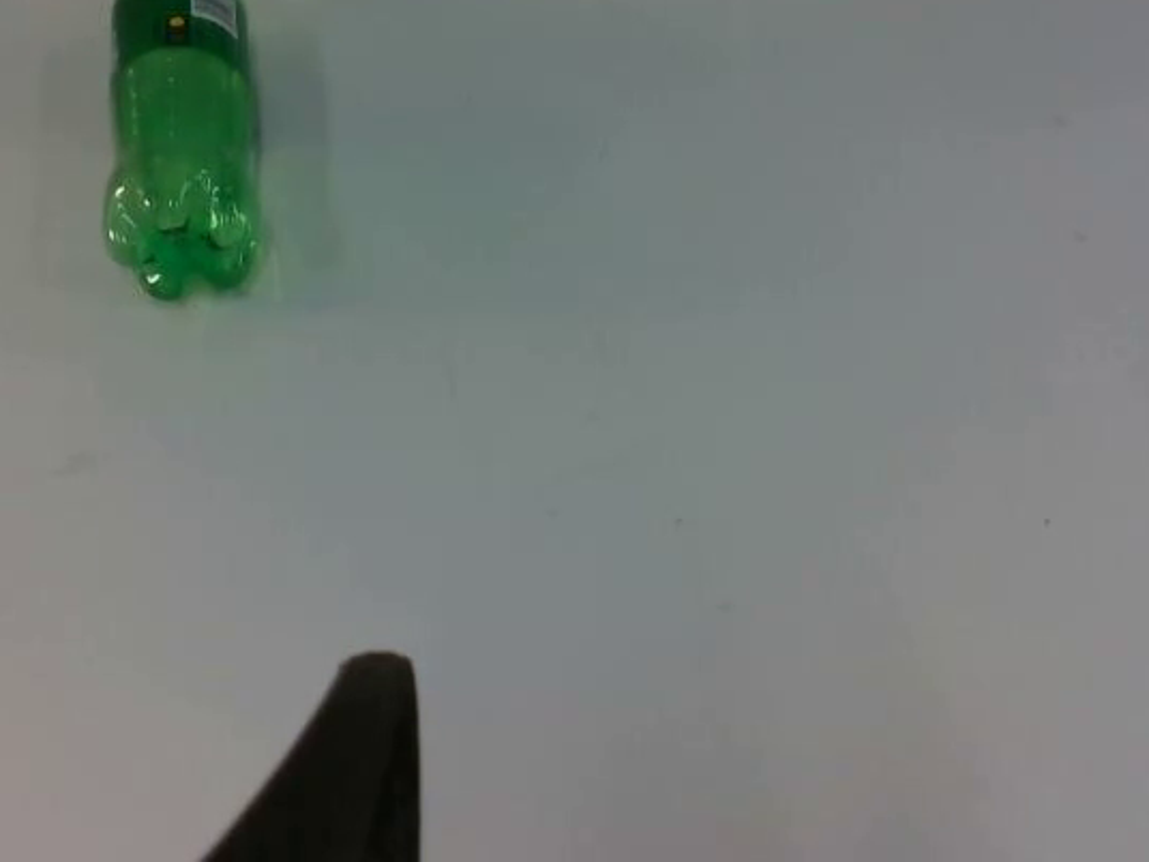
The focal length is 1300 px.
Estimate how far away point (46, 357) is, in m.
0.531
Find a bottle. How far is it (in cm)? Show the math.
Pixel: (183, 213)
Edges: (112, 102), (256, 102)
Size in the image = 256 - 112 = 144 px
Real size ≈ 6.1 cm
Distance = focal length × real size / size in the image = 1300 × 6.1 / 144 = 55.1 cm
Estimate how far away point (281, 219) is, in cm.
57.8
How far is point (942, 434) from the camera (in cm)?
48.9
